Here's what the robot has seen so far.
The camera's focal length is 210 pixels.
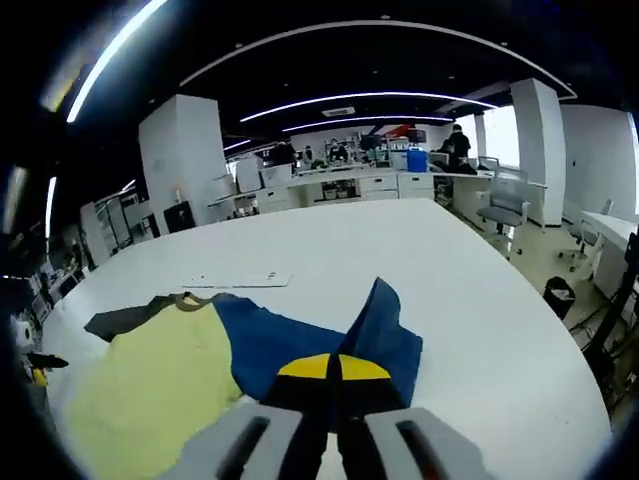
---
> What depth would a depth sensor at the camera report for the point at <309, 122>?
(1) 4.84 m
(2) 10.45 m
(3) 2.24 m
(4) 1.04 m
(1)
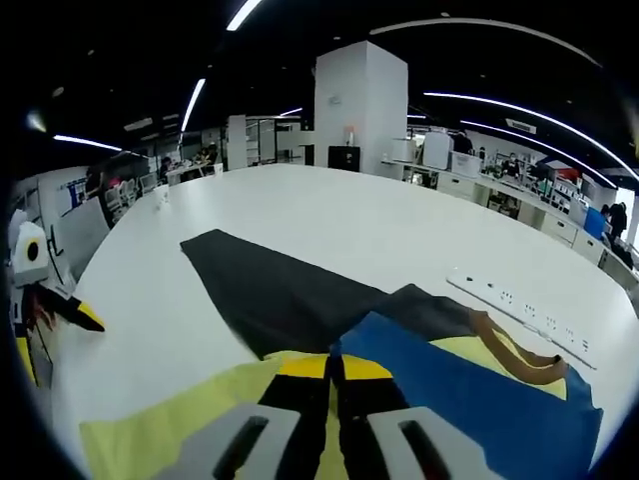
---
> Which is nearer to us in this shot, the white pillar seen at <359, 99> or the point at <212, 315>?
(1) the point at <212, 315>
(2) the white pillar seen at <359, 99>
(1)
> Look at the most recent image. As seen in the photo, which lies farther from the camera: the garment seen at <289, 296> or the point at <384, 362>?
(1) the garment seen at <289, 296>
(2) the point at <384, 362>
(1)
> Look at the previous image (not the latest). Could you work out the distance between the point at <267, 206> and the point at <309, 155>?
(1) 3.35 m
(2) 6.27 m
(1)
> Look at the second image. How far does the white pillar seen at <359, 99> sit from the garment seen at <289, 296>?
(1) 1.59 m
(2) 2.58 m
(2)
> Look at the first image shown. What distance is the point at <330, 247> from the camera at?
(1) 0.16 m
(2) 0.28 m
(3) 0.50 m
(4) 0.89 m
(3)
